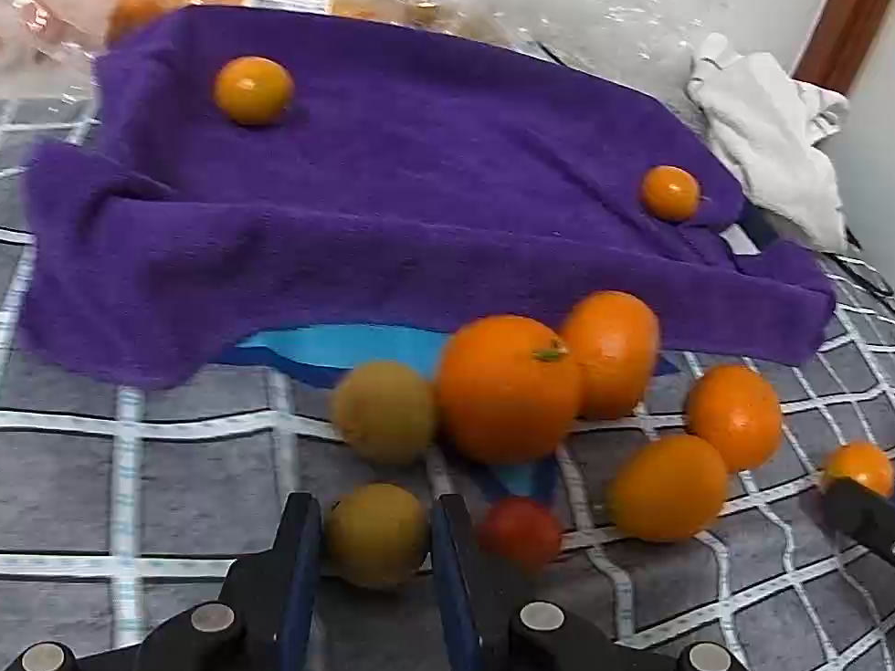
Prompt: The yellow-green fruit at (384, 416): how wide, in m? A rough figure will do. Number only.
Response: 0.03

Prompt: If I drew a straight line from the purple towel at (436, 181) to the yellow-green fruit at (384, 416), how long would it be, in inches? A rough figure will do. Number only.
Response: 6

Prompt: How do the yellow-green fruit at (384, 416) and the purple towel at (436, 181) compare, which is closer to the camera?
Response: yellow-green fruit

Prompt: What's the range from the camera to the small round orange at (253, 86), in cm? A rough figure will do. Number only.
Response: 22

